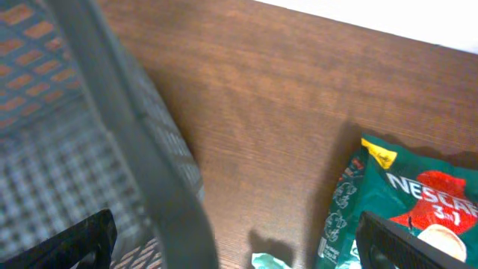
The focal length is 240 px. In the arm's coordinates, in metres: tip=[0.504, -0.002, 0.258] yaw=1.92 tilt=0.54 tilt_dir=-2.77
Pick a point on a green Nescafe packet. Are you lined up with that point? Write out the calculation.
Green Nescafe packet: pixel (403, 195)
Where the gripper would land: (240, 177)
Gap right in the picture ~ 0.196 m
Gap up in the picture ~ -0.016 m
Picture right, in the arm's axes = (cos(yaw), sin(yaw)) = (cos(1.92), sin(1.92)) = (-0.342, 0.940)
Picture up, in the arm's axes = (-sin(yaw), cos(yaw)) = (-0.940, -0.342)
Move = gap right * picture right + gap up * picture up = 0.196 * (-0.342, 0.940) + (-0.016) * (-0.940, -0.342) = (-0.052, 0.190) m
New position = tip + move = (0.504, -0.002) + (-0.052, 0.190) = (0.452, 0.188) m
Length of the move = sqrt((-0.052)**2 + 0.190**2) = 0.197 m
Lined up (within 0.02 m)? 0.197 >= 0.02, so no
